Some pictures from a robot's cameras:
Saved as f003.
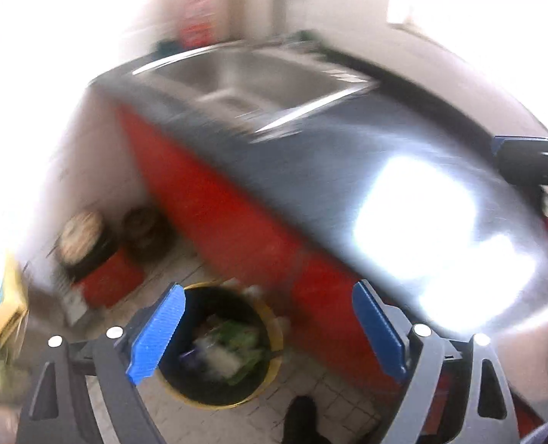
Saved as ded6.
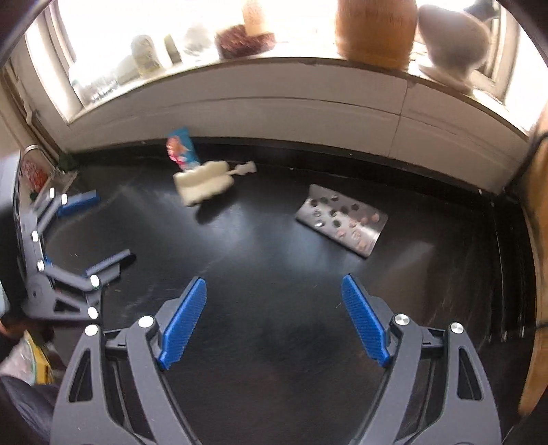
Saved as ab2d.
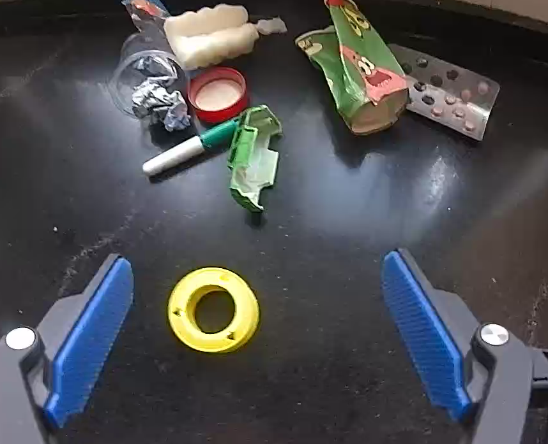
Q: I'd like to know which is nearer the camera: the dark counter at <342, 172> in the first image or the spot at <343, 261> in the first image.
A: The spot at <343, 261> in the first image.
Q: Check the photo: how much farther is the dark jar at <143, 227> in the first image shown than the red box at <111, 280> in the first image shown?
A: 0.111 meters.
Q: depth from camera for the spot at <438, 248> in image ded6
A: 0.225 meters.
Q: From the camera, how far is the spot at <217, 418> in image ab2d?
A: 0.233 meters.
